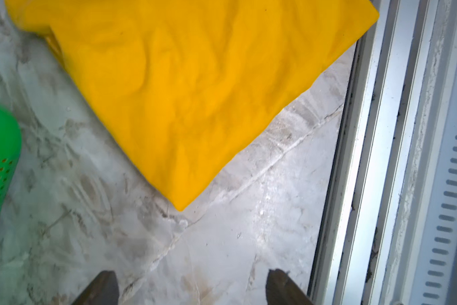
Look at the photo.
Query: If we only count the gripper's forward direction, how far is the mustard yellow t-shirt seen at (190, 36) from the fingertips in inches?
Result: 6.7 inches
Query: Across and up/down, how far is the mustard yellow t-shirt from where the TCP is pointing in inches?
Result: Left 0.2 inches, up 3.3 inches
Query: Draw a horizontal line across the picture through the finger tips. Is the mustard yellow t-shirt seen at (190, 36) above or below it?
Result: Above
